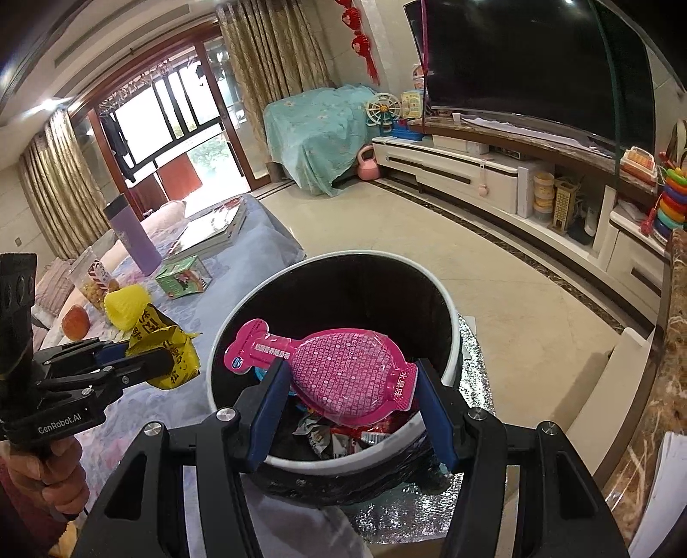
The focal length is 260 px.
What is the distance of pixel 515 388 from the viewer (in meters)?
0.519

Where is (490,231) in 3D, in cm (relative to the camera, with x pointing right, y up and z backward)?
(58.2, 26.0, -95.9)

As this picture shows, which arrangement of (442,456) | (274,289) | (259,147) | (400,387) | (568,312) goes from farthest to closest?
1. (259,147)
2. (568,312)
3. (274,289)
4. (400,387)
5. (442,456)

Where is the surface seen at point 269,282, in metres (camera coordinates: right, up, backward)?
(-0.074, 0.011, -0.235)

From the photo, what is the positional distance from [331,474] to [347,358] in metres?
0.063

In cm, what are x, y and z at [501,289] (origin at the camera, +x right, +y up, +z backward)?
(48.1, 1.3, -74.2)

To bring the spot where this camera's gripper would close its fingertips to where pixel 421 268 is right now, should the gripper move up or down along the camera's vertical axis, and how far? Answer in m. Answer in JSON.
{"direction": "up", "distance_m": 0.055}

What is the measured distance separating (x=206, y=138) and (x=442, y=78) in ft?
10.009

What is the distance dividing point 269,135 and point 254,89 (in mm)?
501

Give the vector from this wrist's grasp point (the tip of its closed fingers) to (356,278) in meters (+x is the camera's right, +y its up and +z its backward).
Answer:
(0.005, 0.050, -0.109)

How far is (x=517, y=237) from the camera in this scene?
885 millimetres

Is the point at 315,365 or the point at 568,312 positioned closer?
the point at 315,365

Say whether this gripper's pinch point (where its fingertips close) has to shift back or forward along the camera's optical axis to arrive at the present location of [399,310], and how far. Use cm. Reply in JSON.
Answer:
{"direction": "forward", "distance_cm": 9.9}

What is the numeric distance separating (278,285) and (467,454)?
0.211 meters

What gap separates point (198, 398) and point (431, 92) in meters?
1.478

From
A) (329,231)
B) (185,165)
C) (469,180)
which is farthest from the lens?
(185,165)

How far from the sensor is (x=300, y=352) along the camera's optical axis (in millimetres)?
118

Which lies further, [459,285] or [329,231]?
[329,231]

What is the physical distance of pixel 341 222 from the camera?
1330 mm

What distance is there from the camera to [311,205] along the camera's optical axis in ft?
5.288

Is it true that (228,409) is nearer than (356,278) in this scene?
Yes

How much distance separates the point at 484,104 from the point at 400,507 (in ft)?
4.381

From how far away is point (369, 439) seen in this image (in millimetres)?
177

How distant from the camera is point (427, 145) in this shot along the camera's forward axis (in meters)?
1.100

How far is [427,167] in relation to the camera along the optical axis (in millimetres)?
1146

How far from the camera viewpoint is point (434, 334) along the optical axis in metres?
0.191

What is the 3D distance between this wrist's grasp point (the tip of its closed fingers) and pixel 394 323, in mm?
122
